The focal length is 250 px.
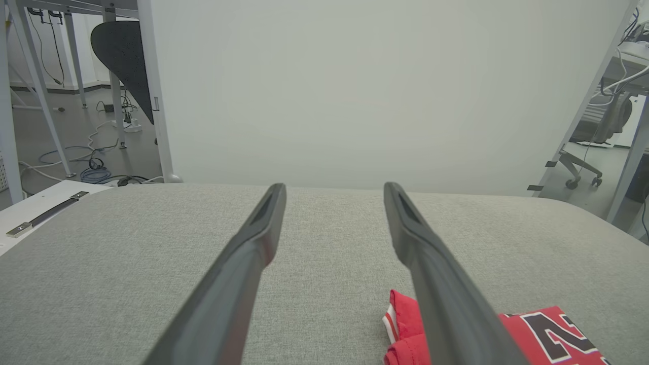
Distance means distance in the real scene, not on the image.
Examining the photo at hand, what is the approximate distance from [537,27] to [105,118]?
2.51 m

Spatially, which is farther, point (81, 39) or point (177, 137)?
point (81, 39)

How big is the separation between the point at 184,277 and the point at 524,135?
3.049 feet

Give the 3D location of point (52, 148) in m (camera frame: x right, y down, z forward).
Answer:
(-1.500, -0.140, 1.296)

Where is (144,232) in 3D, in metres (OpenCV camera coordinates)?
(-0.237, 0.078, 0.322)

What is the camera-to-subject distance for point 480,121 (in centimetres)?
70.5

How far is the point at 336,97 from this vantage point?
0.64 meters

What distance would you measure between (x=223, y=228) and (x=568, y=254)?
21.01 inches

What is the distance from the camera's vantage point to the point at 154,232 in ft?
1.06

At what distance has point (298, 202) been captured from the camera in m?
0.43

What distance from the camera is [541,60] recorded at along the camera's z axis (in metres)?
0.64

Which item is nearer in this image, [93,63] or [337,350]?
[337,350]

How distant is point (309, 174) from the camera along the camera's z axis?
0.74 metres

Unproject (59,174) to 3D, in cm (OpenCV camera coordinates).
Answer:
(-120.6, 0.3, 107.5)

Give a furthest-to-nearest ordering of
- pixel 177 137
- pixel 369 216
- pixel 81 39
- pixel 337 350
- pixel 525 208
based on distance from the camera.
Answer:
pixel 81 39 → pixel 177 137 → pixel 525 208 → pixel 369 216 → pixel 337 350

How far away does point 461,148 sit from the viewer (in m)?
0.74

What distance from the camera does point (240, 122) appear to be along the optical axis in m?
0.65

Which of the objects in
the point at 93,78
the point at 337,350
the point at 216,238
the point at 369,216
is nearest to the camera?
the point at 337,350

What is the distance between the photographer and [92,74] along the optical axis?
2.35m

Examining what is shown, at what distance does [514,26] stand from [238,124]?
743mm

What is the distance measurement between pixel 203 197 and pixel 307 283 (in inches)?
9.67

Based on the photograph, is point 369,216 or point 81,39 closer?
point 369,216

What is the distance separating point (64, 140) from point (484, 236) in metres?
2.12
